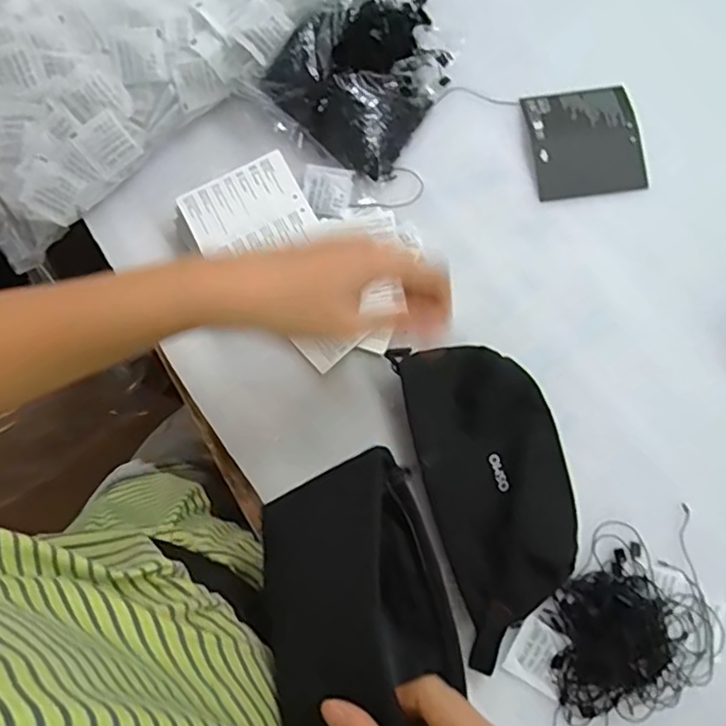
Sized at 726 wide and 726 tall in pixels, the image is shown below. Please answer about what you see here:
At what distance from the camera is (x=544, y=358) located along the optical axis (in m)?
0.478

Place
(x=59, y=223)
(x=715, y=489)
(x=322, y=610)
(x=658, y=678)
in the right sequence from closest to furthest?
(x=322, y=610)
(x=658, y=678)
(x=715, y=489)
(x=59, y=223)

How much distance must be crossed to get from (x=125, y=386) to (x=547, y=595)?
523 mm

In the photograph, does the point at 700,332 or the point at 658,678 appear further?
the point at 700,332

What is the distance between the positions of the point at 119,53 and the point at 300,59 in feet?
0.460

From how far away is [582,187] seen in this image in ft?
1.629

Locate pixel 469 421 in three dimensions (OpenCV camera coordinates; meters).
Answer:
(0.076, 0.042, 0.430)

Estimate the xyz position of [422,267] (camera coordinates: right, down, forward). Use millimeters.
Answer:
(34, -54, 341)

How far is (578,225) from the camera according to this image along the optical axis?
0.493 m

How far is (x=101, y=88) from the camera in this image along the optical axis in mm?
459

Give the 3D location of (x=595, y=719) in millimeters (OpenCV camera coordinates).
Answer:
(155, 238, 401)

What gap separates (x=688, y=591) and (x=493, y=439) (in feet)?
0.545

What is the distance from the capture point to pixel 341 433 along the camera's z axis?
1.490ft

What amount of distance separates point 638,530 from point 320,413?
245mm

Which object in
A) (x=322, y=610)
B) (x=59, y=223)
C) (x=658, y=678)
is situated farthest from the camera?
(x=59, y=223)

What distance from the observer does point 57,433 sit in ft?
2.407

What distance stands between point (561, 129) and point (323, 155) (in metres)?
0.201

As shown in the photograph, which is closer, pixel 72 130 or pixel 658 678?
pixel 658 678

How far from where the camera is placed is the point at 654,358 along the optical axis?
467 millimetres

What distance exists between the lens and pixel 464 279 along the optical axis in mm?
494

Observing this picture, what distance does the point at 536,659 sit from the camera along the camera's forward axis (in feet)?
1.341

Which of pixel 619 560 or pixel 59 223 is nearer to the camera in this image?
pixel 619 560

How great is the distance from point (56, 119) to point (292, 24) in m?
0.201
